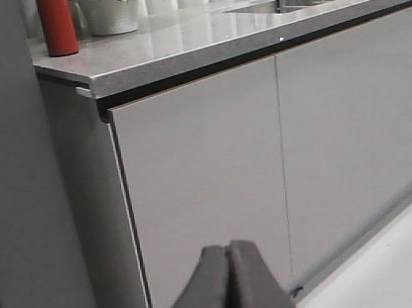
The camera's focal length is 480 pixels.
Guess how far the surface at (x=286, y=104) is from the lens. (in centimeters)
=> 130 centimetres
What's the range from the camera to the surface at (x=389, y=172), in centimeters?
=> 181 centimetres
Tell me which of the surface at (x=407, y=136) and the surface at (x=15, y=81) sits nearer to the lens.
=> The surface at (x=15, y=81)
